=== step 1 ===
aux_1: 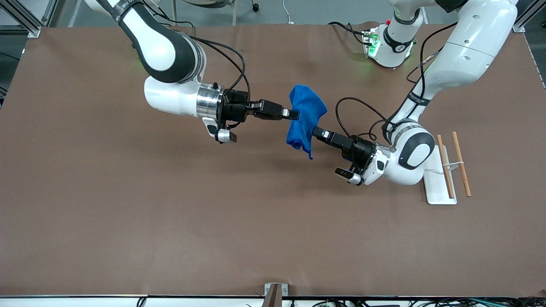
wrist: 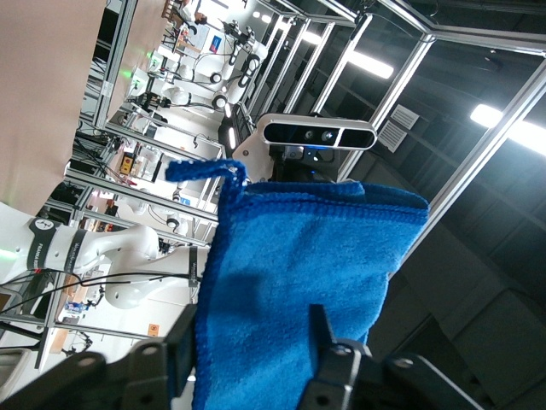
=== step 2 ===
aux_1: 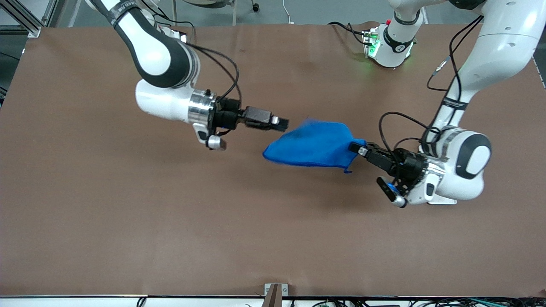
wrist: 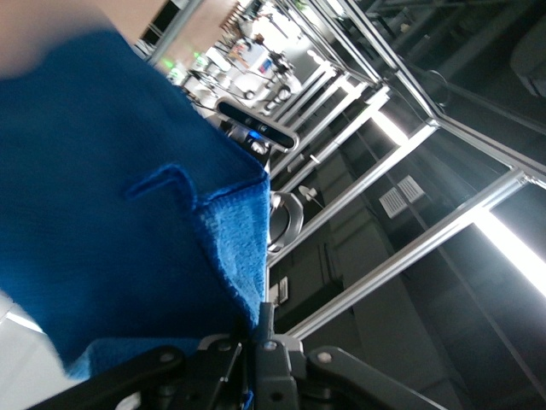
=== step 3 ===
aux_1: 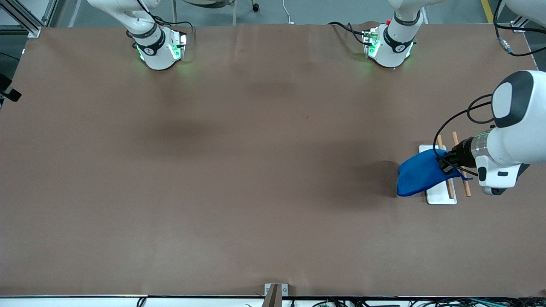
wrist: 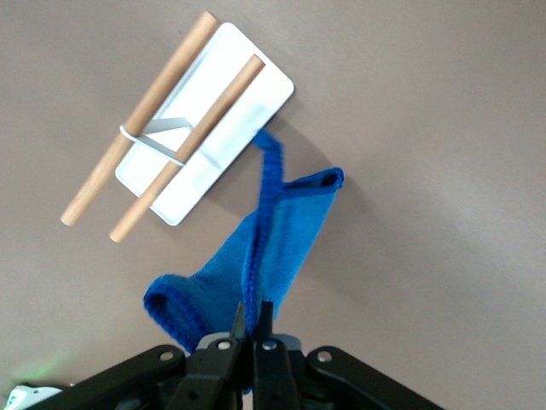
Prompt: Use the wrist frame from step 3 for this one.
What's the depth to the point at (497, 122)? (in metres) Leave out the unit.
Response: 0.363

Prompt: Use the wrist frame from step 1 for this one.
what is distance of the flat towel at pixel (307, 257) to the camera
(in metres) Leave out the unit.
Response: 0.154

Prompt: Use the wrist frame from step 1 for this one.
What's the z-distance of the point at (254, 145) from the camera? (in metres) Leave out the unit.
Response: 0.344

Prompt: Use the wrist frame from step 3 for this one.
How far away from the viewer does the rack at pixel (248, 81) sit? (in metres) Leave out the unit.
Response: 0.281

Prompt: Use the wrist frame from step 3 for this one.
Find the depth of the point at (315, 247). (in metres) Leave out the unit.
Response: 0.435

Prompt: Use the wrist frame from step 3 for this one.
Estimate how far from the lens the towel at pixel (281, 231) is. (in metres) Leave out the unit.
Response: 0.167

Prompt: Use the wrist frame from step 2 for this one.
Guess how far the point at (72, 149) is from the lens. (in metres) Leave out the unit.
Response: 0.142

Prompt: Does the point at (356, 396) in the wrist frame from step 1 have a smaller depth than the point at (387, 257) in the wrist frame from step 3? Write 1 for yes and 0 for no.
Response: 1

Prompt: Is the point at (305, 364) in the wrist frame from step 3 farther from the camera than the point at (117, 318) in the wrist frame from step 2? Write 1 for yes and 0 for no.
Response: 0

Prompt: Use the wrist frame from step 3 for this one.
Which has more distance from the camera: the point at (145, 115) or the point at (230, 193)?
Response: point at (230, 193)

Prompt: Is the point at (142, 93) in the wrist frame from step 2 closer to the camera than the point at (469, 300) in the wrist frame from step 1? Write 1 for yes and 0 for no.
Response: 1

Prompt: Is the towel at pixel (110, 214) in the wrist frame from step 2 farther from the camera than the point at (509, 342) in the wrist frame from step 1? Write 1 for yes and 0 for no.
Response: 0

